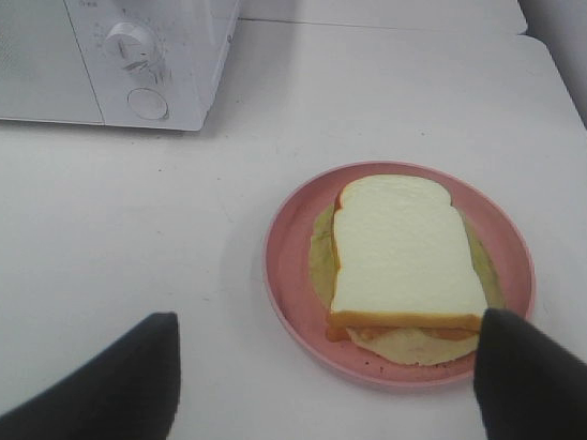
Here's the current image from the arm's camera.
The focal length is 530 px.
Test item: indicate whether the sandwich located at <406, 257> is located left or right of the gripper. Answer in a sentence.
For alignment with the sandwich located at <406, 257>, the direction of travel is right.
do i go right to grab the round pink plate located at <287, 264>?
no
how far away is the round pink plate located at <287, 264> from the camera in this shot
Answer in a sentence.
The distance between the lens and the round pink plate located at <287, 264> is 0.433 meters.
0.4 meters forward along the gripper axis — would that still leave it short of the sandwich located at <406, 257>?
no
